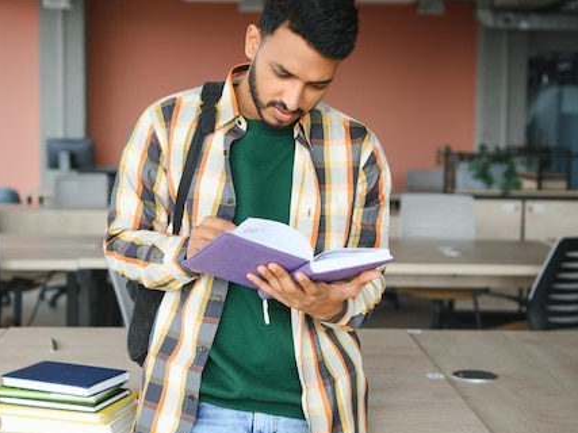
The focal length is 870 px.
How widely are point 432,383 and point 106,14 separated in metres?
11.7

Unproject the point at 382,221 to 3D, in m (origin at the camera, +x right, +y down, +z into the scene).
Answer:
(0.18, 0.01, 1.73)

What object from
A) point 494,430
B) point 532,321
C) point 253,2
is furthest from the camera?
point 253,2

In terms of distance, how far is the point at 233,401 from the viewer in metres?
1.61

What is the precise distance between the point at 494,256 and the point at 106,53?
9.42m

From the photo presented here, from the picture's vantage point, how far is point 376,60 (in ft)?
43.2

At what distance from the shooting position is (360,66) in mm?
13148

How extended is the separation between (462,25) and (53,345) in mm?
11704

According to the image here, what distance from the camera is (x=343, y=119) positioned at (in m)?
1.75

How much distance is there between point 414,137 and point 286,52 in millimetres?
11893

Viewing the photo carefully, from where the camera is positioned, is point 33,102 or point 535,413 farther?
point 33,102

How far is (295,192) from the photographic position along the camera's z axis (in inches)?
64.9

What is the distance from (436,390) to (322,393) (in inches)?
23.9

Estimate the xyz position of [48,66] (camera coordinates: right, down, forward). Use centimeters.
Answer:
(-341, -212, 1226)

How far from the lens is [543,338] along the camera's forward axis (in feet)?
8.95

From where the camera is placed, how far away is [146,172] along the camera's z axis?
1648 millimetres

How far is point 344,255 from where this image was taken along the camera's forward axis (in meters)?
1.52

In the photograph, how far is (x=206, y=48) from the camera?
13.0 meters

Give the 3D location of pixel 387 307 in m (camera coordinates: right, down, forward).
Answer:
(0.87, 0.80, 7.75)

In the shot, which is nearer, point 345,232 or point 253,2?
point 345,232

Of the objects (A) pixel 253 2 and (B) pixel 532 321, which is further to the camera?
(A) pixel 253 2

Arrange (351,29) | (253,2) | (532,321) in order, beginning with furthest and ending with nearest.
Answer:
(253,2) → (532,321) → (351,29)

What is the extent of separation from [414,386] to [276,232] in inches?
34.7
